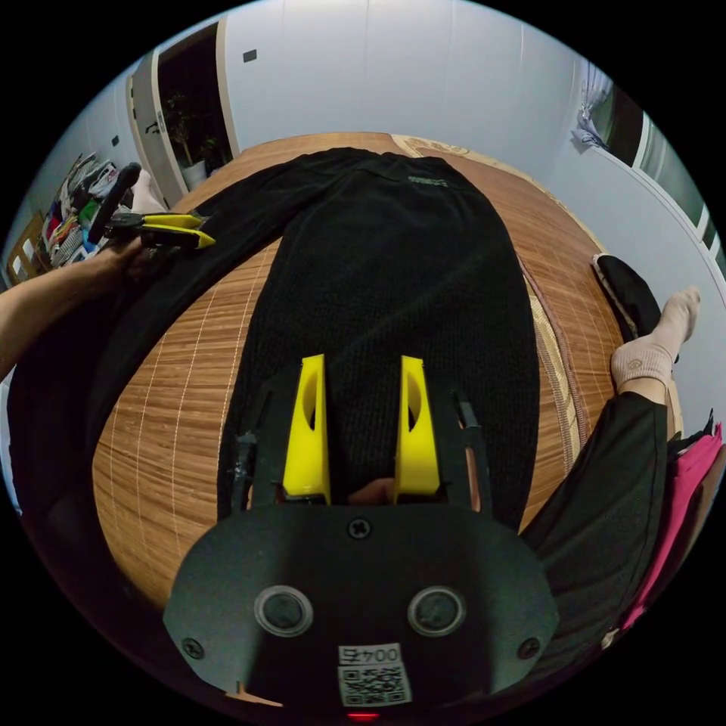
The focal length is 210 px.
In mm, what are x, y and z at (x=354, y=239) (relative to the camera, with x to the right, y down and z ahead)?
(-14, -167, 242)

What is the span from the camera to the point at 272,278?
8.48 inches

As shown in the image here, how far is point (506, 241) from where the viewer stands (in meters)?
0.256

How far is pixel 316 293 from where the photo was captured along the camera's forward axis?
20.2 centimetres

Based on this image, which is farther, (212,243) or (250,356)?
(212,243)

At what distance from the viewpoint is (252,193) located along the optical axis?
30.0cm

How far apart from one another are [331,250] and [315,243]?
2.9cm

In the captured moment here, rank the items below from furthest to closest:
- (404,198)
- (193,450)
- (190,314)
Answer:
1. (404,198)
2. (190,314)
3. (193,450)

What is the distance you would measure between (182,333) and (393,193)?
1.354 ft

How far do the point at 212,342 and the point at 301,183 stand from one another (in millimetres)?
370

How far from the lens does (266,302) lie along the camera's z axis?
19.9cm

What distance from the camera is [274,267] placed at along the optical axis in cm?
22.5

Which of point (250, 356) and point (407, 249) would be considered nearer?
point (250, 356)

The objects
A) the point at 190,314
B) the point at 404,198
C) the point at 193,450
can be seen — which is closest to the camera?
the point at 193,450

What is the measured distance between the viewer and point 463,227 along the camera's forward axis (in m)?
0.268

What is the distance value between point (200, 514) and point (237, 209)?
0.453 meters

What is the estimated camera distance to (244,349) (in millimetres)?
180

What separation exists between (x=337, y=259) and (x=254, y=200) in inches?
10.44

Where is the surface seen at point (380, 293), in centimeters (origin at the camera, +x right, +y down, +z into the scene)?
(1.6, -7.5, 20.3)

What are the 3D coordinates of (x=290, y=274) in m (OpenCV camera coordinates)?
(-0.084, -0.105, 0.214)

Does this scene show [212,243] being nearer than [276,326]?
No

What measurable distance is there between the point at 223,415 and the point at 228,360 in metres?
0.057

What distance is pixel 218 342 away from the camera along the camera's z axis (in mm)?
197
